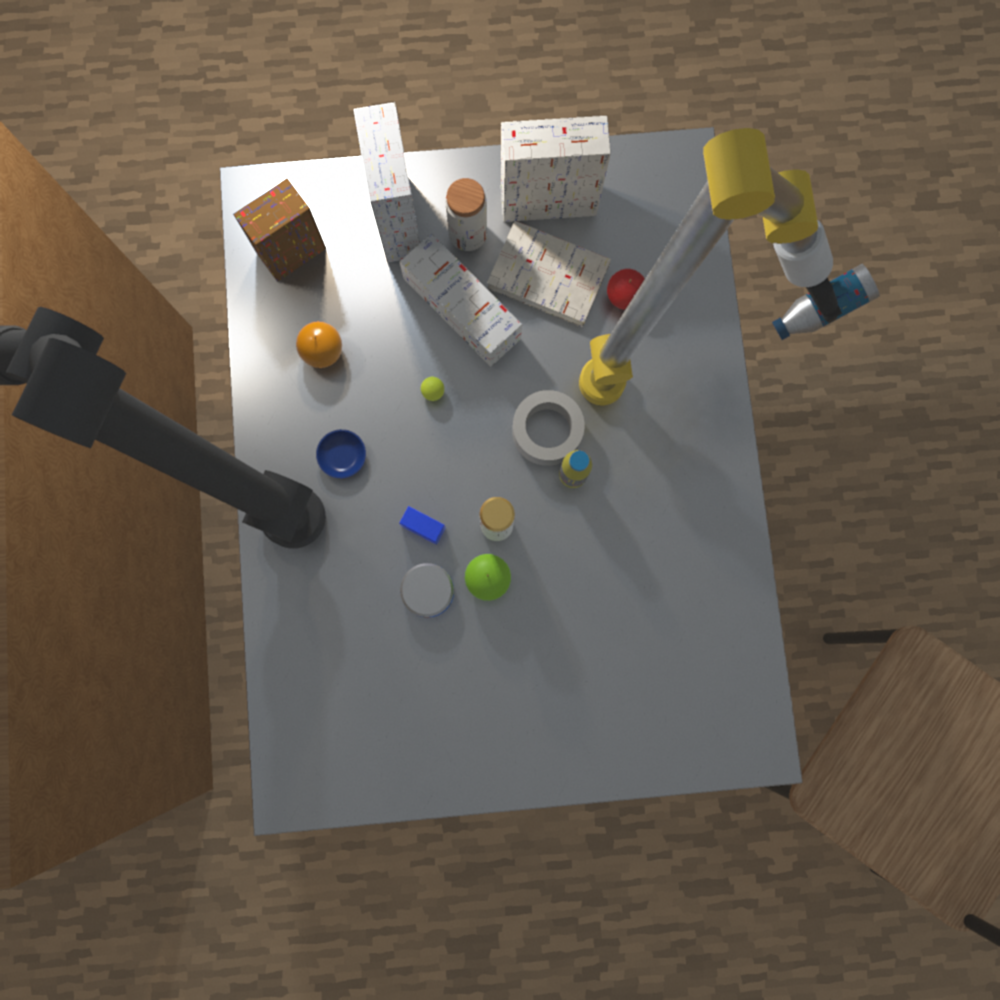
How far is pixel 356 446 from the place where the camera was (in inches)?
62.99

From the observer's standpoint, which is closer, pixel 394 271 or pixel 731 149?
pixel 731 149

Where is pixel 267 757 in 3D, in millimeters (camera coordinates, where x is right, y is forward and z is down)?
(-367, 1529, 406)

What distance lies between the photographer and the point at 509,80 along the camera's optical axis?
2.575m

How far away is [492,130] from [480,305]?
1.185 m

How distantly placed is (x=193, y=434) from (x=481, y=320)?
55.9cm

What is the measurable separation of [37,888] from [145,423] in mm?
1693

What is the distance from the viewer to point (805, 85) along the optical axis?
257.8 centimetres

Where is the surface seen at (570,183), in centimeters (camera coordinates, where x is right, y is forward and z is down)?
(11.3, 154.8, -50.5)

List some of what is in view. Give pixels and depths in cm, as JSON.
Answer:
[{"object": "can", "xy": [497, 518], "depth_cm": 145.4}, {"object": "book", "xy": [548, 273], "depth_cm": 162.8}]

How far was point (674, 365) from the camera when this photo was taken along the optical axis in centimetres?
163.2

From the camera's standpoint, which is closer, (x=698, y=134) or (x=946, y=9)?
(x=698, y=134)

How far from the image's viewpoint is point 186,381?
236.9cm

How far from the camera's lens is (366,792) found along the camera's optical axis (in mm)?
1522

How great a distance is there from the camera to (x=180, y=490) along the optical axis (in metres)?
2.244

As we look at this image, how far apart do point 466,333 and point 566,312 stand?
0.174 m

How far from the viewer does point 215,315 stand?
2470 millimetres

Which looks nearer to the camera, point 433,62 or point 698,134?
point 698,134
